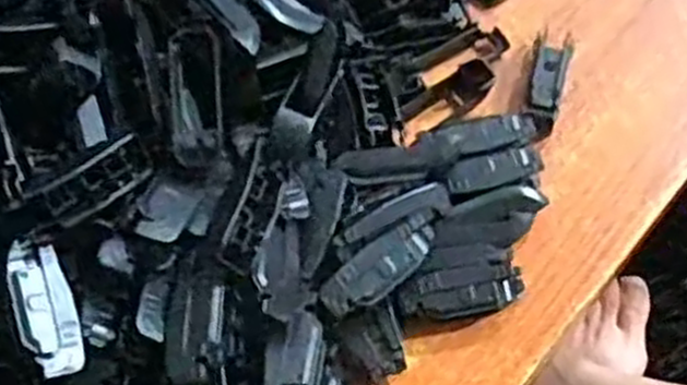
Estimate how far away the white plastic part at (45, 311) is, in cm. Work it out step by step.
Endpoints: (28, 243), (61, 378)
Actual size ≈ 4.6 cm
Apparent size = √((61 - 28)² + (378 - 243)²) = 139 px
Focal length ≈ 860 px
Depth = focal length · actual size / apparent size = 860 · 4.6 / 139 = 28.5 cm
